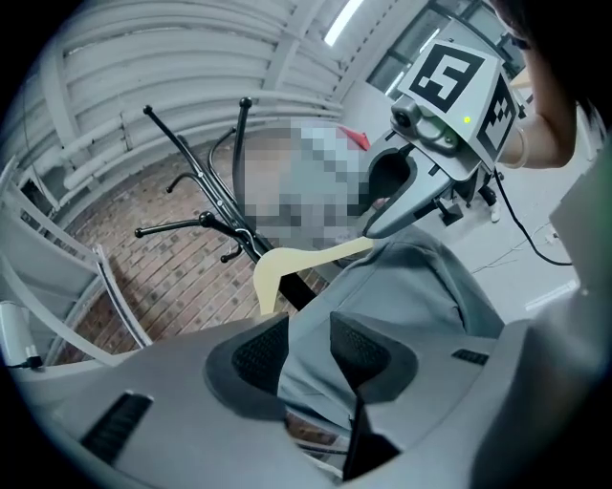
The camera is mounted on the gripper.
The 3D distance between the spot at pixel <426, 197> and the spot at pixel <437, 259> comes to 157 millimeters.
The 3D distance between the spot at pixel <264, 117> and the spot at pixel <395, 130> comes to 1802 millimeters.
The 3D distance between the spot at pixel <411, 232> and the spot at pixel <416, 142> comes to 163 millimeters.
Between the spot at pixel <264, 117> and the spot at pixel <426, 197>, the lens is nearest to the spot at pixel <426, 197>.
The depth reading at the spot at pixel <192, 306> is 532 millimeters.
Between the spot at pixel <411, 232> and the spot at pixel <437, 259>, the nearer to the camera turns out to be the spot at pixel <437, 259>.
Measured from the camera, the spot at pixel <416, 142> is 99 millimeters away.
